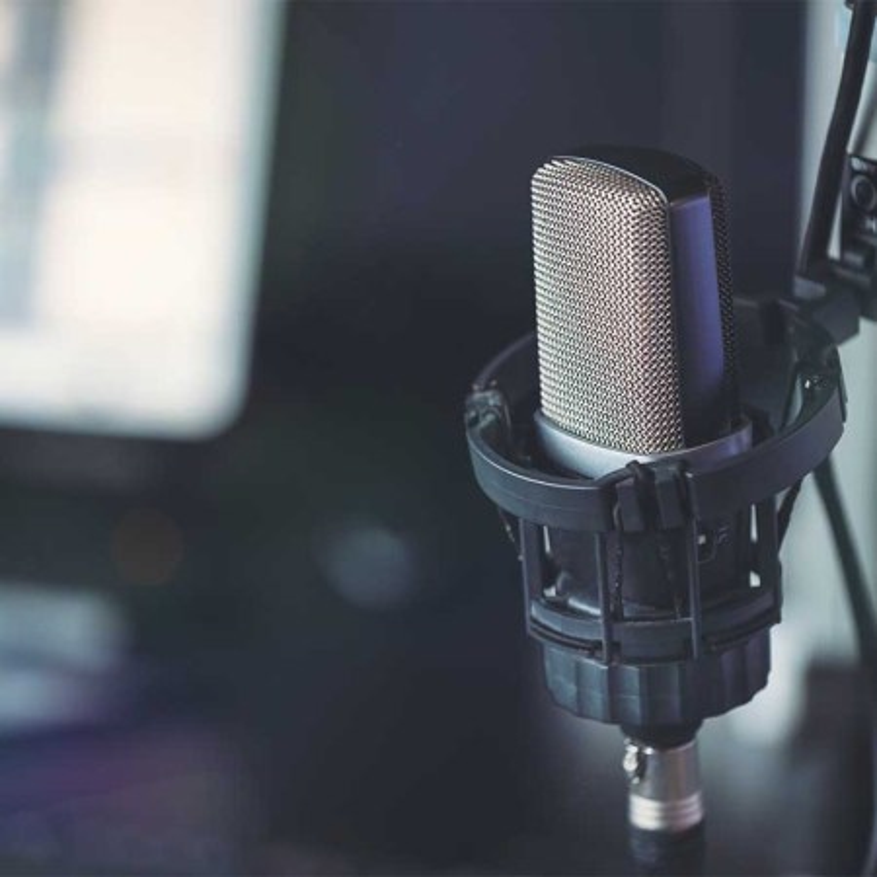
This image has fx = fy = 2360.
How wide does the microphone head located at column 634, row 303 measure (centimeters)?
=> Approximately 4.9 cm.
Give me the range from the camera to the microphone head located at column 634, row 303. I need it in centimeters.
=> Approximately 59.7 cm.
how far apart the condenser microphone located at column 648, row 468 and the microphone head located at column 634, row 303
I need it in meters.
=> Roughly 0.042 m.
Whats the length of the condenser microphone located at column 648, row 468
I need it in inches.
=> About 7.4 in, I think.
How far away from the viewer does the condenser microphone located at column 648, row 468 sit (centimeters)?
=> The depth is 59.8 cm.
